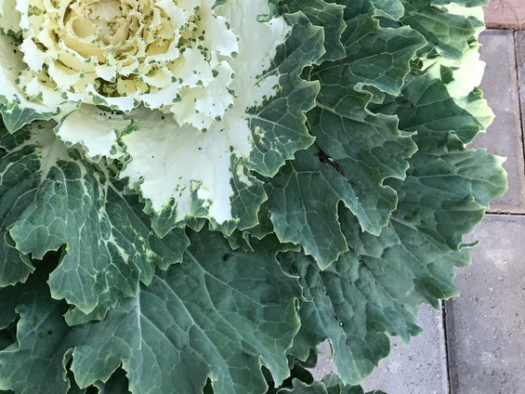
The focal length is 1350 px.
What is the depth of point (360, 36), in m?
0.639
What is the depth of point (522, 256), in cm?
93.4
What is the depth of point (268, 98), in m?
0.633
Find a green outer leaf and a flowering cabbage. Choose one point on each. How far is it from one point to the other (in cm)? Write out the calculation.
Green outer leaf: pixel (400, 246), depth ≈ 66.3 cm
Flowering cabbage: pixel (103, 6), depth ≈ 65.1 cm
Offset in the image plane ≈ 18.7 cm
Depth offset = 66.3 - 65.1 = 1.2 cm
Distance = √(offset in the image plane² + depth offset²) = √(18.7² + 1.2²) = 18.7 cm
